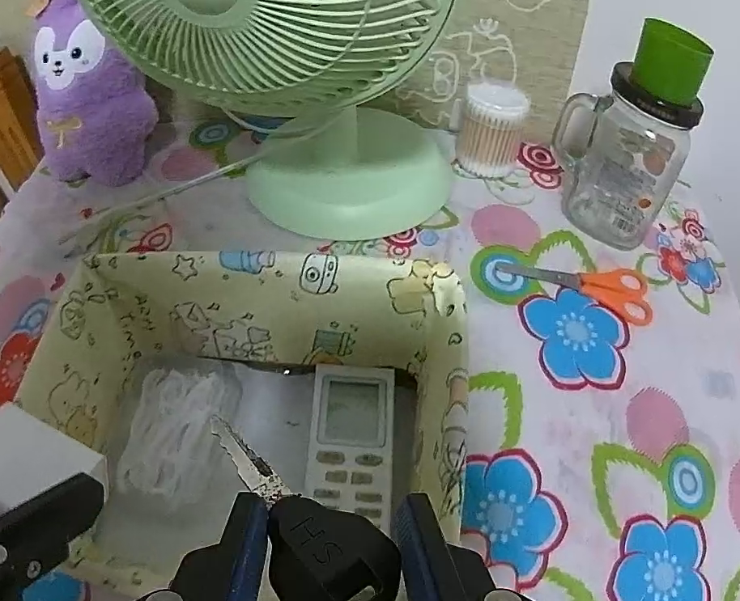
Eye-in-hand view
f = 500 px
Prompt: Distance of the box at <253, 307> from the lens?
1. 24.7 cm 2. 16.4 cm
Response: 1

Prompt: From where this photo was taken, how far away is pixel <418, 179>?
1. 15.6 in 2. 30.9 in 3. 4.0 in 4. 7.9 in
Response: 1

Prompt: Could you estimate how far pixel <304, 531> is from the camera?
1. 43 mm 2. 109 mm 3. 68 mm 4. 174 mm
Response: 2

